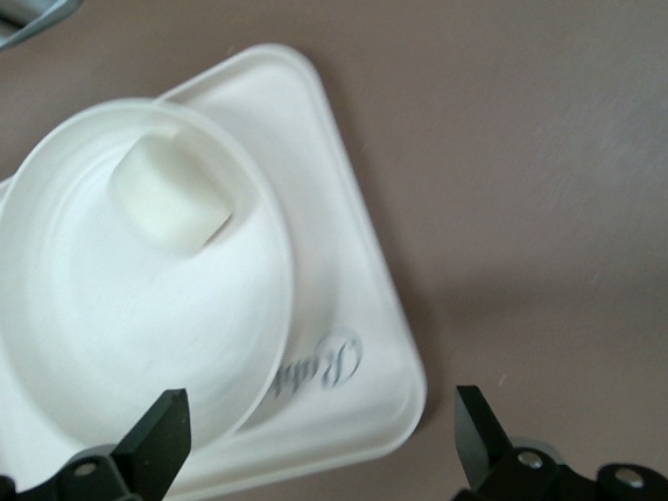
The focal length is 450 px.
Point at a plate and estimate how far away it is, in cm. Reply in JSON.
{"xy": [93, 323], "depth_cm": 27.6}
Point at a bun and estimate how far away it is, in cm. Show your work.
Pixel: (169, 195)
Edges: (129, 152), (207, 243)
Apparent size = sqrt((207 - 129)**2 + (243 - 152)**2) = 120 px
True size ~ 6.1 cm
Distance from the camera = focal length * true size / apparent size = 450 * 6.1 / 120 = 22.9 cm
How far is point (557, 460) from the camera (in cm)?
10.4
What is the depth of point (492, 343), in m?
0.218
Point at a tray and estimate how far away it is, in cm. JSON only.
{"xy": [350, 300], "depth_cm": 23.3}
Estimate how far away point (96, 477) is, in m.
0.100
